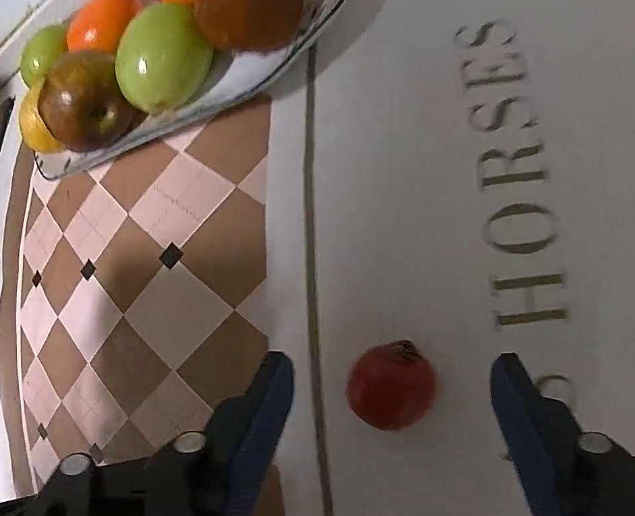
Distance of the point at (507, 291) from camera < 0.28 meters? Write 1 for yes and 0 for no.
1
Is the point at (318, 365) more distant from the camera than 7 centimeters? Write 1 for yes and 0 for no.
1
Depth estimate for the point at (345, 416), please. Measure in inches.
6.4 inches.
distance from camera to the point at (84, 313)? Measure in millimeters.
245 millimeters.
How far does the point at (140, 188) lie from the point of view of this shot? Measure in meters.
0.236 meters.
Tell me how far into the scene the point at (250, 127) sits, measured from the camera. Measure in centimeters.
20.7 centimeters.
